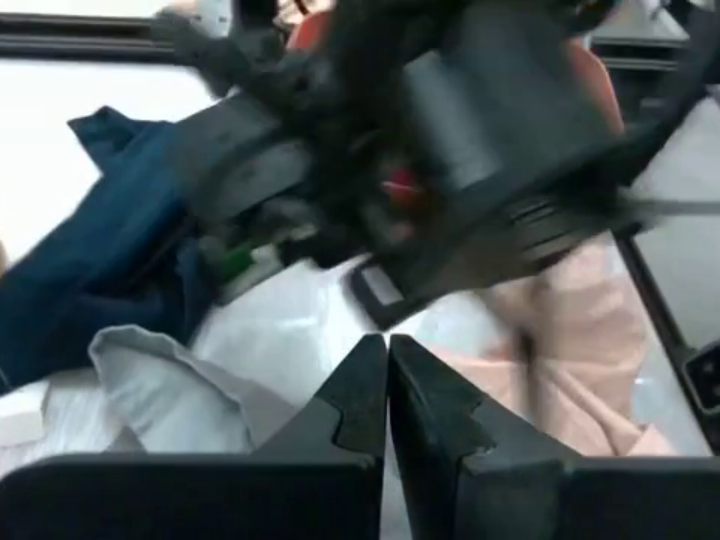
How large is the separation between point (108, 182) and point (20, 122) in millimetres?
162

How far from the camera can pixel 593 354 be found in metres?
0.364

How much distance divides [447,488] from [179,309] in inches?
13.18

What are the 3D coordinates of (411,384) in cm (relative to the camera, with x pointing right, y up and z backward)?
(0.8, -1.9, -8.0)

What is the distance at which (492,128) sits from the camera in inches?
4.83

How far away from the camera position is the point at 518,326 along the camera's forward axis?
0.377 metres

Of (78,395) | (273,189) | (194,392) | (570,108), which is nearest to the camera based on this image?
(570,108)

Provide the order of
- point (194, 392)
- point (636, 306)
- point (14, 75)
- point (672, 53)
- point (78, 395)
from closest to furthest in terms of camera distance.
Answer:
point (194, 392) → point (78, 395) → point (636, 306) → point (14, 75) → point (672, 53)

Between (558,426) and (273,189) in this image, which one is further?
(558,426)

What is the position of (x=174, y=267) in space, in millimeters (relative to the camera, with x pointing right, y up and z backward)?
(-147, 2, -380)

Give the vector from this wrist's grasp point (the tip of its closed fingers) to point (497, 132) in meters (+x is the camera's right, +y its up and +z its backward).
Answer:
(0.027, 0.054, -0.012)

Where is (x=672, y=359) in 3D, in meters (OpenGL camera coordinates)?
(0.258, -0.074, -0.405)

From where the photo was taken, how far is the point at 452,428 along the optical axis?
6.5 cm

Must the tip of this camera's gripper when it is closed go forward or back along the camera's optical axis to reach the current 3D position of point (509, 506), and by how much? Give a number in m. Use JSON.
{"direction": "back", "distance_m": 0.062}

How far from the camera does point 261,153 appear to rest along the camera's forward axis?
0.632 ft

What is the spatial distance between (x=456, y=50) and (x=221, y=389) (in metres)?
0.239

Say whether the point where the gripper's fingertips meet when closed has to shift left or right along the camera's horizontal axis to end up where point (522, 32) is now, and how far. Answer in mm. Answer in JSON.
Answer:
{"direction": "right", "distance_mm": 34}

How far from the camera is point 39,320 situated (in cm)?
35.3

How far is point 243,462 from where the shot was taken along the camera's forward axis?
3.4 centimetres

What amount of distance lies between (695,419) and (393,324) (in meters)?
0.303

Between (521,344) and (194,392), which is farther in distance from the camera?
(521,344)

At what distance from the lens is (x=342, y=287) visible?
1.366 ft

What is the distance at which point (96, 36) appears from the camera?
58.7cm

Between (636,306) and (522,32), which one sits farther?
(636,306)

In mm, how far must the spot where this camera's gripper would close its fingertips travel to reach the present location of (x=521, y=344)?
294

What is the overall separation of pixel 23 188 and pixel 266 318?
0.276m

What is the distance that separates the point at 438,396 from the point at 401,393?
0.012m
